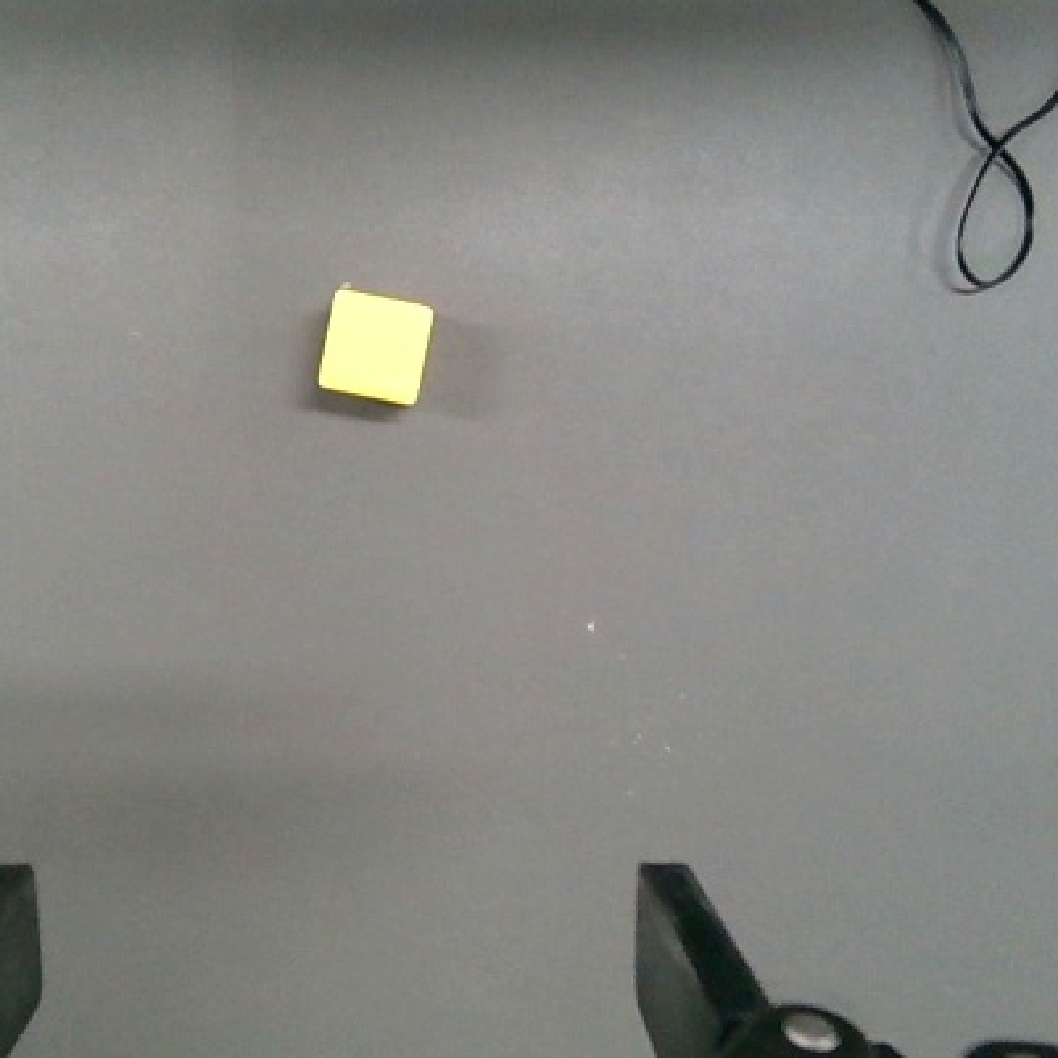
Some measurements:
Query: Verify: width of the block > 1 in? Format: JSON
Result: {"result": true}
